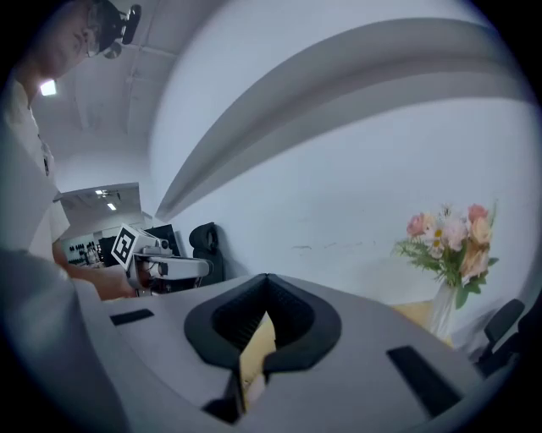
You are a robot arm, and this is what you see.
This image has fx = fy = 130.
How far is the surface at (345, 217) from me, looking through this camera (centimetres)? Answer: 35.3 cm or so.
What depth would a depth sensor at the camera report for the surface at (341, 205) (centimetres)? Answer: It's roughly 35.5 cm from the lens.
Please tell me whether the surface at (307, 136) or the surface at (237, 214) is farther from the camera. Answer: The surface at (237, 214) is more distant.
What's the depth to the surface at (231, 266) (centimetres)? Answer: About 75.7 cm from the camera.
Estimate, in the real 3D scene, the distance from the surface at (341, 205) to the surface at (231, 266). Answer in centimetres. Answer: 70.7 cm or so.
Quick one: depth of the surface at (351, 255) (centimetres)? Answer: 35.6 cm, roughly.
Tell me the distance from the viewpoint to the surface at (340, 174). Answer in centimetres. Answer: It's about 34.1 cm away.
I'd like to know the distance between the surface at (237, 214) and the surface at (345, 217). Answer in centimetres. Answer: That's roughly 48.2 cm.
